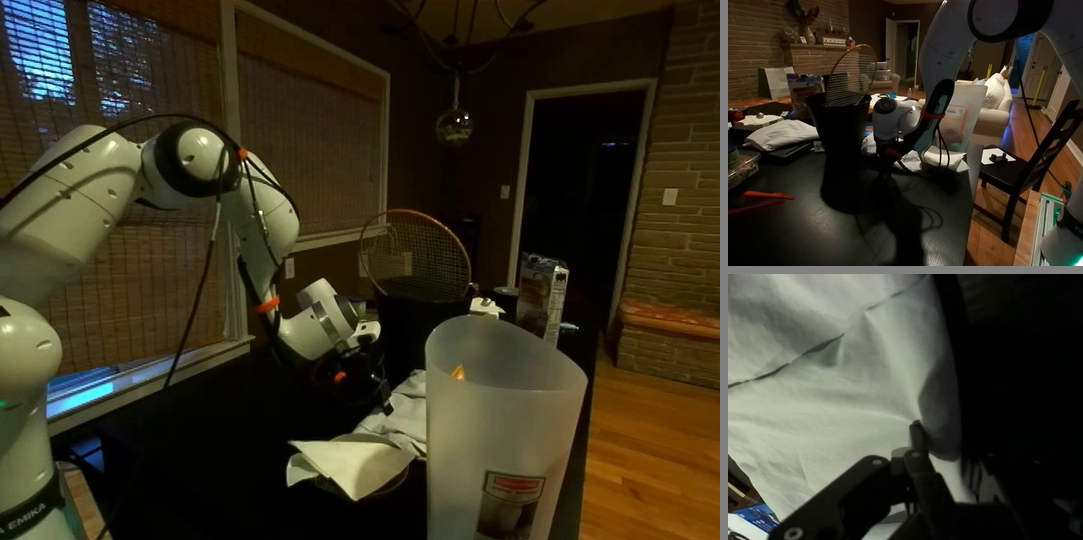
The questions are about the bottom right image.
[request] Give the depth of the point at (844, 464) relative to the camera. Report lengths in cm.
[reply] 21.8 centimeters
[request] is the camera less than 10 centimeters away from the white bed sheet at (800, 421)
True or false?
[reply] false
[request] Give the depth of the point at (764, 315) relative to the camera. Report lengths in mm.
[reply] 141 millimeters
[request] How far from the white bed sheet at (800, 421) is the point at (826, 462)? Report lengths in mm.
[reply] 45 millimeters
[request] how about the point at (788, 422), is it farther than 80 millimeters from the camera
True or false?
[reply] true
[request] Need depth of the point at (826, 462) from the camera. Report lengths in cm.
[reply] 22.4 centimeters
